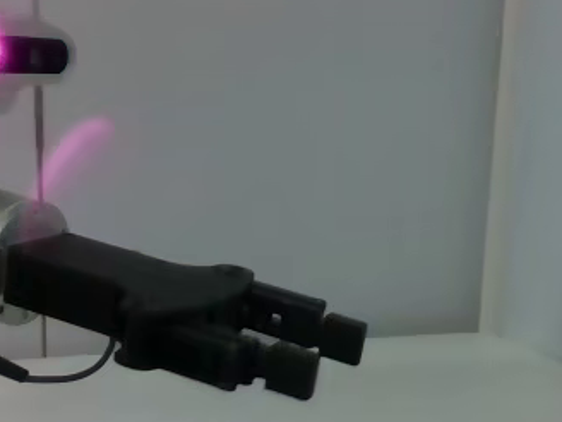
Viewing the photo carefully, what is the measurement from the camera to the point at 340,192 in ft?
2.98

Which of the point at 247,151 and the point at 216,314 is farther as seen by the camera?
the point at 247,151

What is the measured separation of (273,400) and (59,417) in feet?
0.50

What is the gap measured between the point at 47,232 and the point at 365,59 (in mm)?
478

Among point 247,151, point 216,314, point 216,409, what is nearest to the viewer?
point 216,314

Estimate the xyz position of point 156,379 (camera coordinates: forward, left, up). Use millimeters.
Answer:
(782, 94, -127)

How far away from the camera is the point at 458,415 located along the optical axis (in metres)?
0.74

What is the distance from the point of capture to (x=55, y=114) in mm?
808

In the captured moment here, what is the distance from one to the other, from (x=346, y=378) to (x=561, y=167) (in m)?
0.26

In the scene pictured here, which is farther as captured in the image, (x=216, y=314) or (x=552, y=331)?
(x=552, y=331)

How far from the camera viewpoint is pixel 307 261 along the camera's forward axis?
91.1cm

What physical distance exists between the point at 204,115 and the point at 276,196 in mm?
94

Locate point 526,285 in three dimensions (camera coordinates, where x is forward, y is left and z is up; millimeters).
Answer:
(924, -222, -67)

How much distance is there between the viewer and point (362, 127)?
90.5 centimetres

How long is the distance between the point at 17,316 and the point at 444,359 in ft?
1.65

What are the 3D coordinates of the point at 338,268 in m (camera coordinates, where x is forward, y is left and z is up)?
(0.924, -0.051, -0.051)

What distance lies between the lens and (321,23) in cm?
87.2

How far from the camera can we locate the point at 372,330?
0.95 m

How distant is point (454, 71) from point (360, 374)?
291mm

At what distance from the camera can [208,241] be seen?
87.4cm

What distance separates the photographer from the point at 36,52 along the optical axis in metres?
0.47

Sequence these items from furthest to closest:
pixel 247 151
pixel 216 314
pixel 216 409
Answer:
1. pixel 247 151
2. pixel 216 409
3. pixel 216 314
